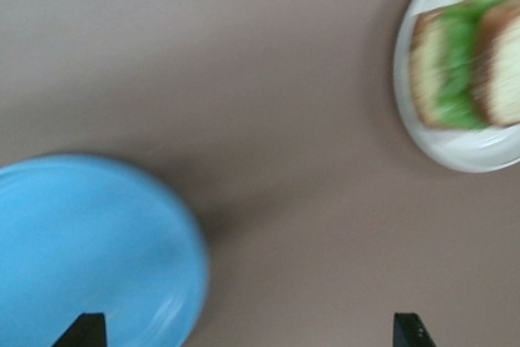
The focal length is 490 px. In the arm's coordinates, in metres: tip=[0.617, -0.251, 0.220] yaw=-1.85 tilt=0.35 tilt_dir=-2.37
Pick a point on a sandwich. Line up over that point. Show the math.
Sandwich: at (510, 41)
Going straight down, the gripper lands at: (180, 149)
Gap right in the image ≈ 0.241 m
Gap up in the image ≈ 0.077 m
Image right, in the arm's axes = (cos(yaw), sin(yaw)) = (cos(-1.85), sin(-1.85)) = (-0.276, -0.961)
Image up, in the arm's axes = (-sin(yaw), cos(yaw)) = (0.961, -0.276)
Move = gap right × image right + gap up × image up = 0.241 × (-0.276, -0.961) + 0.077 × (0.961, -0.276) = (0.007, -0.253) m
Target = tip + move = (0.617, -0.251) + (0.007, -0.253) = (0.624, -0.504) m
Length of the move = √(0.007² + (-0.253)²) = 0.253 m
Lined up to begin with (within 0.02 m)? 0.253 ≥ 0.02, so no
